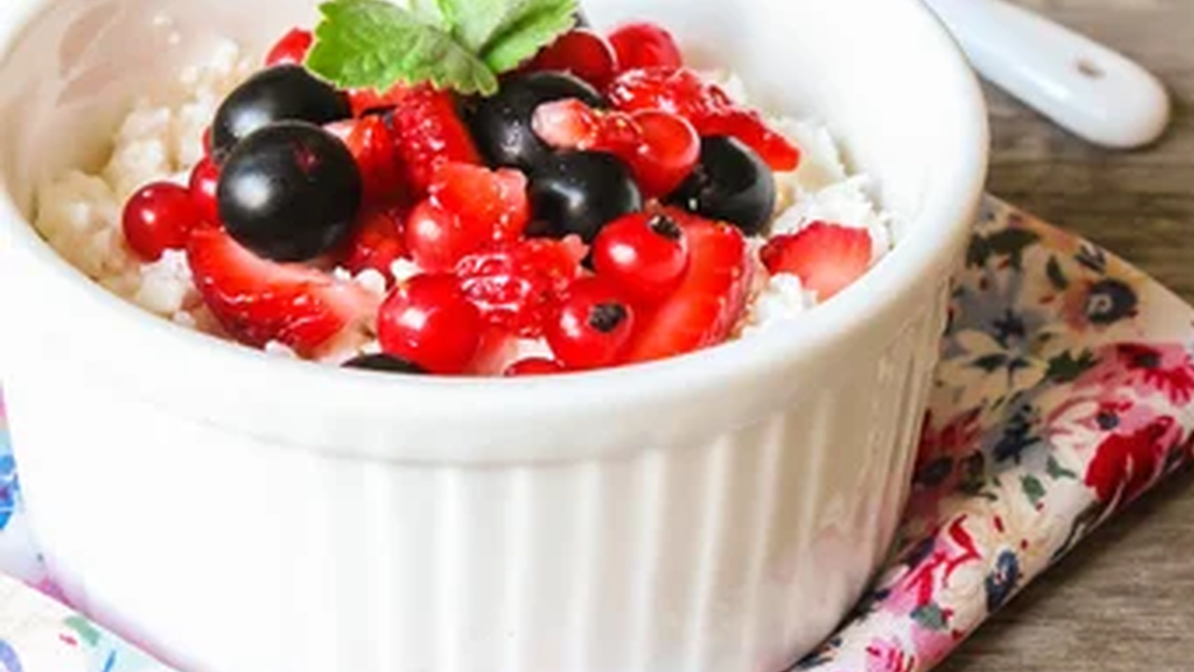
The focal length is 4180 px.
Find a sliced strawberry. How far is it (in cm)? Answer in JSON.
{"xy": [274, 295], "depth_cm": 37.6}
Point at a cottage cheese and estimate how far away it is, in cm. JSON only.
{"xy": [190, 117], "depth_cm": 40.4}
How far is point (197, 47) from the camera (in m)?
0.411
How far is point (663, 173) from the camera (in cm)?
38.7
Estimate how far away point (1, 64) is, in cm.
38.7
